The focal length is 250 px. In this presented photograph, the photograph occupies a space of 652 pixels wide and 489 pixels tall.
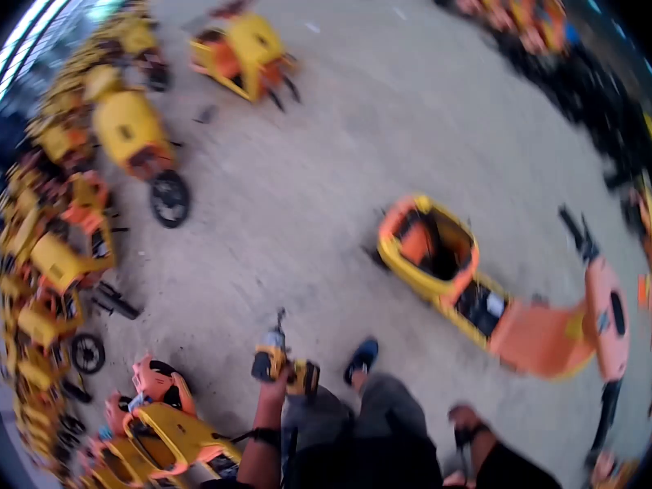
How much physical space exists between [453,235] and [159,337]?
170.5 cm

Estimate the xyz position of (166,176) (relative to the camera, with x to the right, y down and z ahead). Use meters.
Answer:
(-0.915, -0.404, 1.201)

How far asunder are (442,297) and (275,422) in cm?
82.7

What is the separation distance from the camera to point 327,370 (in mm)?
1120

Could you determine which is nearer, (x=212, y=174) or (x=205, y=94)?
(x=212, y=174)

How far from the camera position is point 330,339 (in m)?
1.18

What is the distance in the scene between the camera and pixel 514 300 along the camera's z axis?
0.88 metres

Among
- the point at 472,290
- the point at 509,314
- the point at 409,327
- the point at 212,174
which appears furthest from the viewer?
the point at 212,174

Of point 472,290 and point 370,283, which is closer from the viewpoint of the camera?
point 472,290

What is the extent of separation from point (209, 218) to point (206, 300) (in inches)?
18.60

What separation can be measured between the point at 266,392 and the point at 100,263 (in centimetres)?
154.5

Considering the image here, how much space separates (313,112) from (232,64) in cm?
92.8

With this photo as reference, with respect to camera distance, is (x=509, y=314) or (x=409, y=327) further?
(x=409, y=327)

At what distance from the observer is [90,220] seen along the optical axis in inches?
50.65

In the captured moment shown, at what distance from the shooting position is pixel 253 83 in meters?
1.27

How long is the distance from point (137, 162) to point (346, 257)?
4.057ft

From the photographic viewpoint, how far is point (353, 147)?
1.31m

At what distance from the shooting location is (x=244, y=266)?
4.165 ft

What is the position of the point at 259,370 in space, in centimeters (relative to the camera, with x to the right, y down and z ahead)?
(-13.4, 25.6, 45.2)

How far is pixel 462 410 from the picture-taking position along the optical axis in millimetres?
508

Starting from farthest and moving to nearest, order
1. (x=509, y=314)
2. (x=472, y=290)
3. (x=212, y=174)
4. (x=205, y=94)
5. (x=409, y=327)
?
(x=205, y=94), (x=212, y=174), (x=409, y=327), (x=472, y=290), (x=509, y=314)

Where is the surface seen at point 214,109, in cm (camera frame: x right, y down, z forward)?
(-74.7, -92.7, 141.2)

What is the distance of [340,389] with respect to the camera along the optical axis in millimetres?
1067
